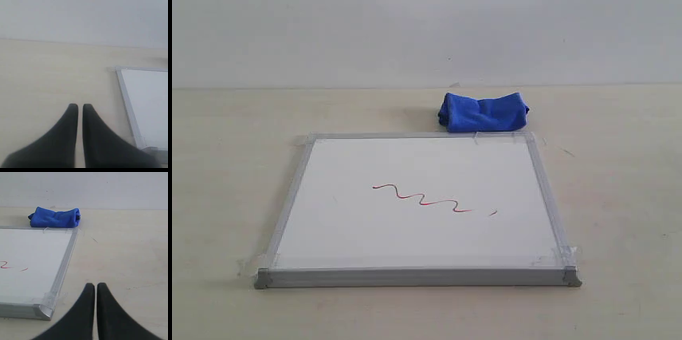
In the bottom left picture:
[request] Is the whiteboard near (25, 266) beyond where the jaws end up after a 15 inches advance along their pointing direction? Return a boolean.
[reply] false
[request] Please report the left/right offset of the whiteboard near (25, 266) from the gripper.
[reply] left 16.3 centimeters
